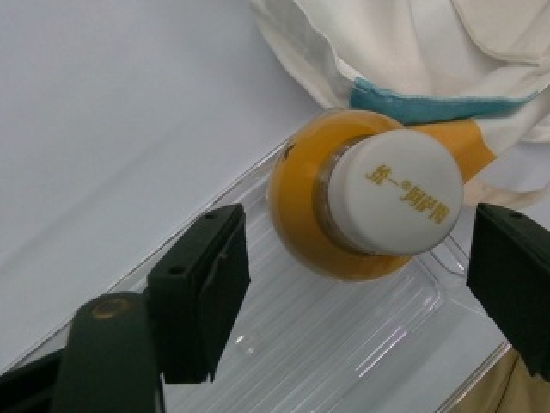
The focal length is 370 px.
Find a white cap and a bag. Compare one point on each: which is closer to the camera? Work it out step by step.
White cap: at (394, 181), depth ~ 8.6 cm
Bag: at (420, 61), depth ~ 19.2 cm
Compare the depths: 8.6 < 19.2
Closer to the camera: white cap
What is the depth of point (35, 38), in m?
0.22
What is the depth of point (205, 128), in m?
0.24
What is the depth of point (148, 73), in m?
0.23
